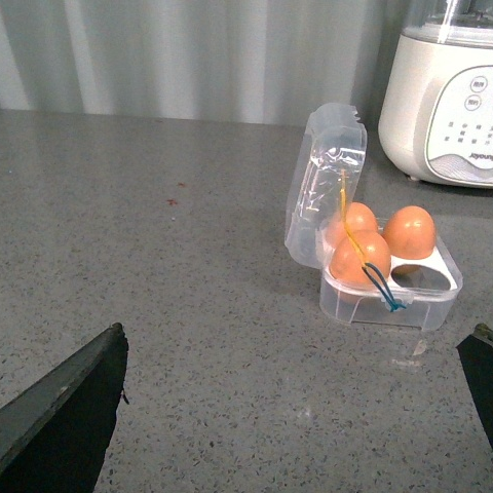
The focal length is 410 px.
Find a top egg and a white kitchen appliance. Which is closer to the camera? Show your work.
Top egg: at (409, 231), depth ≈ 31.0 cm
White kitchen appliance: at (482, 103), depth ≈ 44.1 cm
Comparison: 31.0 < 44.1
Closer to the camera: top egg
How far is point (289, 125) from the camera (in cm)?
75.9
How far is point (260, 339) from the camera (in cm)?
27.9
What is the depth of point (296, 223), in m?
0.277
